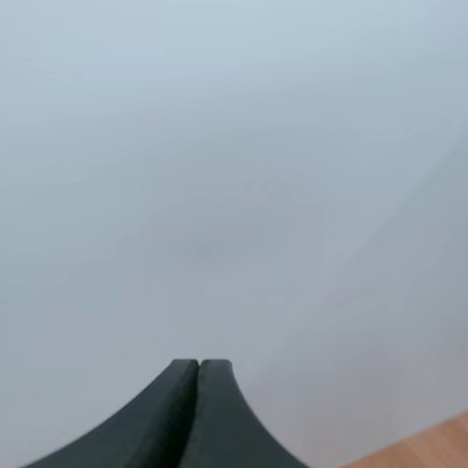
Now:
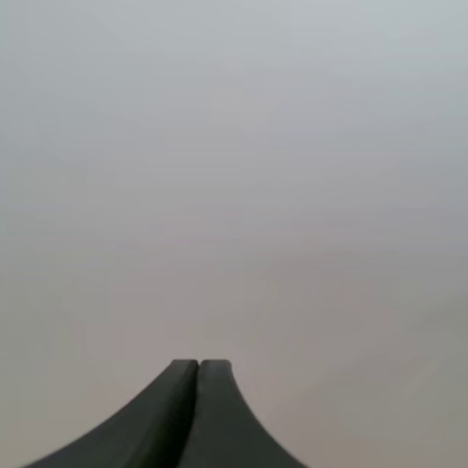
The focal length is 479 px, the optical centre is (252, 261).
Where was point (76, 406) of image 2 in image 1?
out of view
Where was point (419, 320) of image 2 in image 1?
[320, 314]
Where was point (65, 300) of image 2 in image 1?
out of view
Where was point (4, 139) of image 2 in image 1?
out of view
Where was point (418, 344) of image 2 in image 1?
[325, 336]
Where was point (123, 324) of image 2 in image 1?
[7, 434]
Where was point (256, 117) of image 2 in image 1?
[72, 173]
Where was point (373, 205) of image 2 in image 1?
[239, 224]
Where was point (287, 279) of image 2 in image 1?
[172, 327]
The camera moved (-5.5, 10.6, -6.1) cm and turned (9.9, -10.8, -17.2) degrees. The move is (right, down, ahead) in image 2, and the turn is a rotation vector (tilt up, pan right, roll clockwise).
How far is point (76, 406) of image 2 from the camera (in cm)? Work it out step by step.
In image 1: out of view, so can't triangulate
Depth ≈ 53.6 cm
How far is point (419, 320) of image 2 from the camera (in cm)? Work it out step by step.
In image 1: (320, 314)
Lens distortion: small
Without the rotation = (320, 314) rotated by (-9.9, 10.8, 17.2) degrees = (385, 437)
Shift in y = 437 - 320 = 117 px
Pixels from centre = 437 - 261 = 176 px
Depth = (focal length × move down - pixels from centre × move ahead) / shift = (479 × 10.6 - 176 × (-6.1)) / 117 = (5077.4 - (-1073.6)) / 117 = 6151 / 117 = 52.6 cm
